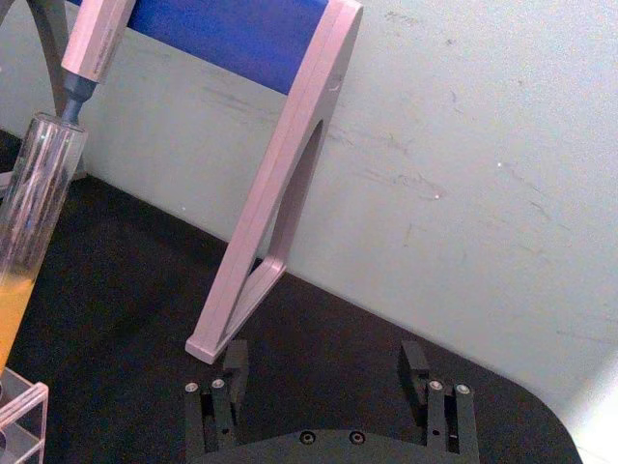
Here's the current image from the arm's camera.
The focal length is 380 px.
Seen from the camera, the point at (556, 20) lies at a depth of 311 mm.
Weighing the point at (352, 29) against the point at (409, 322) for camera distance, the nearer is the point at (352, 29).
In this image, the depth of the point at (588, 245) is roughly 364 mm.
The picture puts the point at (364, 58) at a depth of 358 mm.
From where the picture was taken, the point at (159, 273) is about 373 mm away.
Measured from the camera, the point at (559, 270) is 378 mm away.
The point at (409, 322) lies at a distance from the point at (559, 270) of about 162 mm.
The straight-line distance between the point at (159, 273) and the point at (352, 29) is 276 mm.
